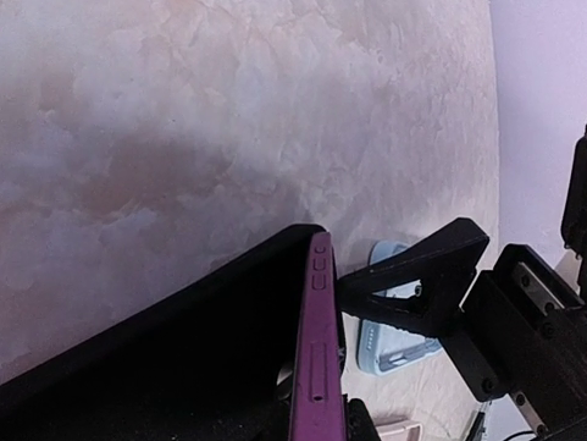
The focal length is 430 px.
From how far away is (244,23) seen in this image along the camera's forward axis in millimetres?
140

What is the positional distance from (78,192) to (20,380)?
0.048 metres

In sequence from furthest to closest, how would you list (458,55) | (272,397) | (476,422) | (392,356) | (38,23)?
(476,422)
(458,55)
(392,356)
(272,397)
(38,23)

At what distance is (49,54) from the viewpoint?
0.086 meters

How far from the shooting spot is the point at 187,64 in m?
0.121

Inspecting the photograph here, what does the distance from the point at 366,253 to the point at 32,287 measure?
0.560 feet

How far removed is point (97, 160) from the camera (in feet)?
0.330

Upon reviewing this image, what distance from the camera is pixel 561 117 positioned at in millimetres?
568

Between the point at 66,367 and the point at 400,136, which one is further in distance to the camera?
the point at 400,136

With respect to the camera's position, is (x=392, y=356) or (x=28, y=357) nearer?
(x=28, y=357)

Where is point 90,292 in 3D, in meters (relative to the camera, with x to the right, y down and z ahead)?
(-0.052, 0.019, 0.101)

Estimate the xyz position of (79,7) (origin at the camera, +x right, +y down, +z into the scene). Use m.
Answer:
(-0.054, -0.053, 0.090)

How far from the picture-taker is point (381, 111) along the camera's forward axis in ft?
0.759

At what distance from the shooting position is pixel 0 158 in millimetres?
80

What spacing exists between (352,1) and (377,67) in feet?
0.137

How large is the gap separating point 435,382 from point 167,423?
31.3 centimetres

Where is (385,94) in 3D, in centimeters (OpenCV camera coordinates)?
(5.2, -7.2, 23.6)

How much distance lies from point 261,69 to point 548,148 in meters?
0.607

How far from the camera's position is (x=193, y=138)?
12.6 cm

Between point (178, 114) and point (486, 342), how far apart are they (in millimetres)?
176

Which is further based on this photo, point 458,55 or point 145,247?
point 458,55

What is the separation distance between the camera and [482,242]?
0.192 metres

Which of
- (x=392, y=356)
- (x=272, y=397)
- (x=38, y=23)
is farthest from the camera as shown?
(x=392, y=356)
